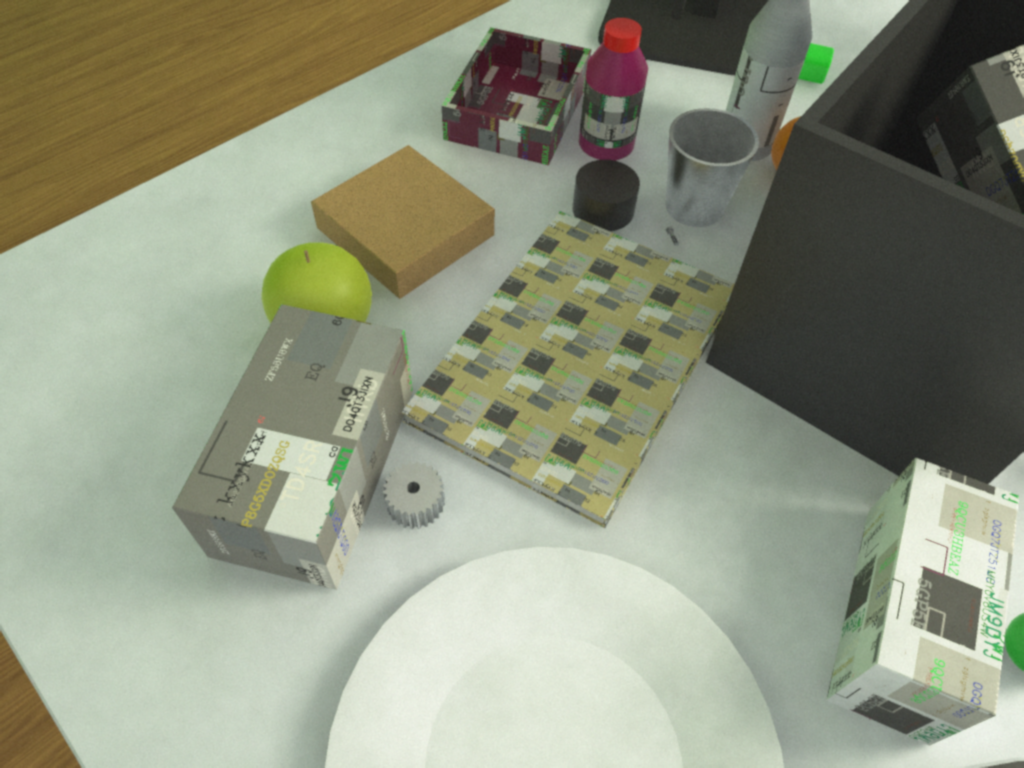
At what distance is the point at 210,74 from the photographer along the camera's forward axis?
70.89 inches

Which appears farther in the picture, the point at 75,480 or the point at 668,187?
the point at 668,187

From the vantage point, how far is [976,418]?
493 mm

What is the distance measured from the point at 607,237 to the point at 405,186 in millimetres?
174

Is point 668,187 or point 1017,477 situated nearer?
point 1017,477

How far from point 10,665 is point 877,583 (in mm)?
1090

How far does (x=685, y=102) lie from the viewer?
80.4 centimetres

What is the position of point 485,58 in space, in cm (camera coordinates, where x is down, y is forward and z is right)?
(-32.1, 79.9, -2.6)

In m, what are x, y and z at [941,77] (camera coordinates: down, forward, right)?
(-0.249, 0.660, 0.349)

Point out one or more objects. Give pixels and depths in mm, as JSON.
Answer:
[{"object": "bottle", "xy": [613, 93], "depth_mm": 692}, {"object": "cup", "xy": [701, 181], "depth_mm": 654}]

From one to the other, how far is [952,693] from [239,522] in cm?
38.8

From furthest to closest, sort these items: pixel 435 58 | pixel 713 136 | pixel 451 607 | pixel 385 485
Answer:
pixel 435 58, pixel 713 136, pixel 385 485, pixel 451 607

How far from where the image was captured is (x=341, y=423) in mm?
497

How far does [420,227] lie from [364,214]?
48mm

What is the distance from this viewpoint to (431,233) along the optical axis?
64.9 cm

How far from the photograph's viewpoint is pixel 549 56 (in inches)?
31.58

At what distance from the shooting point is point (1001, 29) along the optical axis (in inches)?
24.04

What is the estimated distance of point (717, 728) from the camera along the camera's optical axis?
46.1cm
